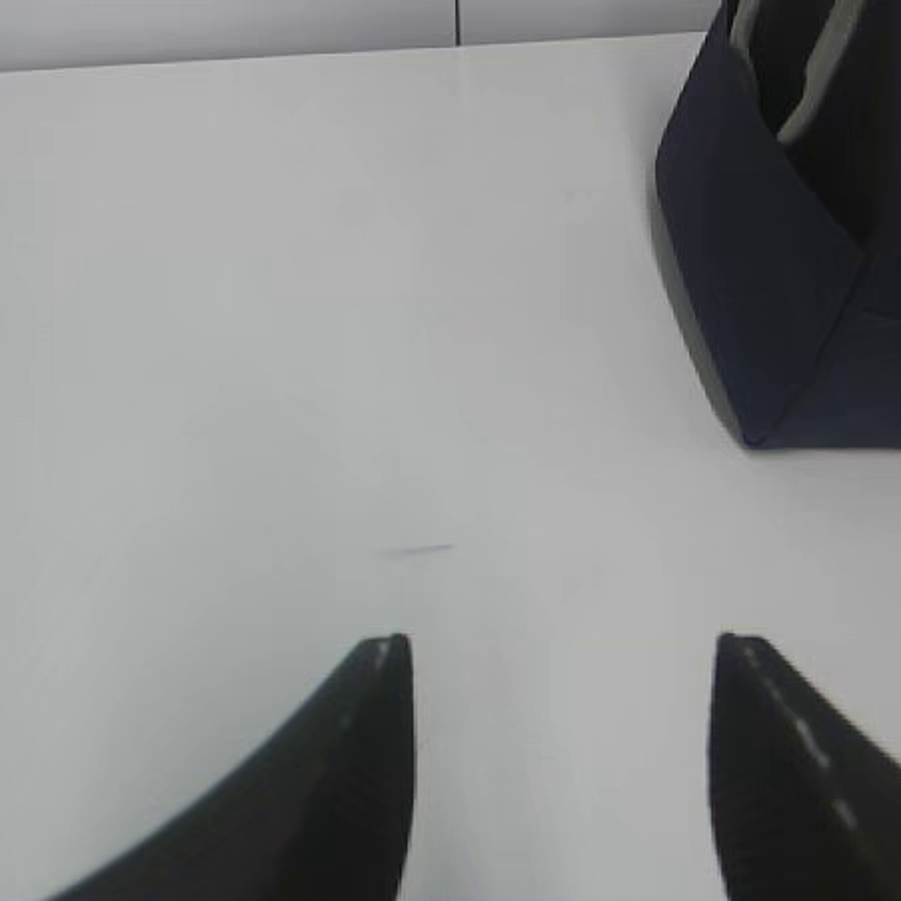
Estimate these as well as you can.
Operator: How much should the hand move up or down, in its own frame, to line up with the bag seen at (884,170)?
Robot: up by 0.041 meters
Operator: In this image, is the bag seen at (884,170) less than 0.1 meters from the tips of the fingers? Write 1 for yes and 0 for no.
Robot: 0
